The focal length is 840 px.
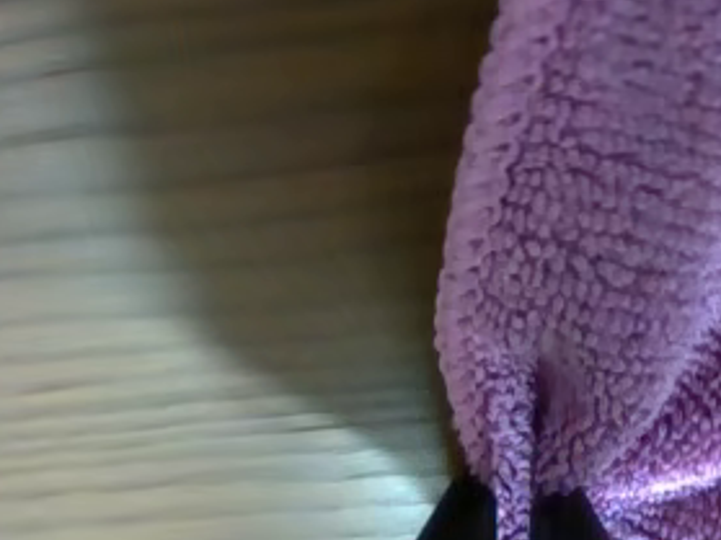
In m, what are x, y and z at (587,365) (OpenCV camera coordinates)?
(0.023, 0.010, 0.083)

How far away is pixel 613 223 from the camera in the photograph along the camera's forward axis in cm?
7.5

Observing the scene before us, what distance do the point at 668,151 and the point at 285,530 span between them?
63mm

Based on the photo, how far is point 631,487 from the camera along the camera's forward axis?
91 millimetres

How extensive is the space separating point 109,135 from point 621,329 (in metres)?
0.05

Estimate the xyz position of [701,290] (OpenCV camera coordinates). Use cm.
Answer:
(3.3, 0.2, 7.8)

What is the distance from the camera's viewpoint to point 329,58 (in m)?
0.07

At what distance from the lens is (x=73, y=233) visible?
0.264 feet

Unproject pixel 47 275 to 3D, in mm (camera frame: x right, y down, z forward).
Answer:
(-28, 0, 84)

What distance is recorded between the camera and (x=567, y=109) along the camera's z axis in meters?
0.07

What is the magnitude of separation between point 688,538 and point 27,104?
82 mm

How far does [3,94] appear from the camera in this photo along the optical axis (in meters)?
0.07

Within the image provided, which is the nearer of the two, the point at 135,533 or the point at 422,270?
the point at 422,270

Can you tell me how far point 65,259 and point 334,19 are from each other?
3.5 centimetres

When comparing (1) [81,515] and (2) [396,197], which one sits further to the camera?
(1) [81,515]

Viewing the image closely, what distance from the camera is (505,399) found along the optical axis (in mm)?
85

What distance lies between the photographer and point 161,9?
0.217 ft

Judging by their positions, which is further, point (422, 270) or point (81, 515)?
point (81, 515)

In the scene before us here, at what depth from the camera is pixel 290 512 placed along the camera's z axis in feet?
0.33

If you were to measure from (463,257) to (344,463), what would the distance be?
3.0cm

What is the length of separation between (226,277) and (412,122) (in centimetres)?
2.4
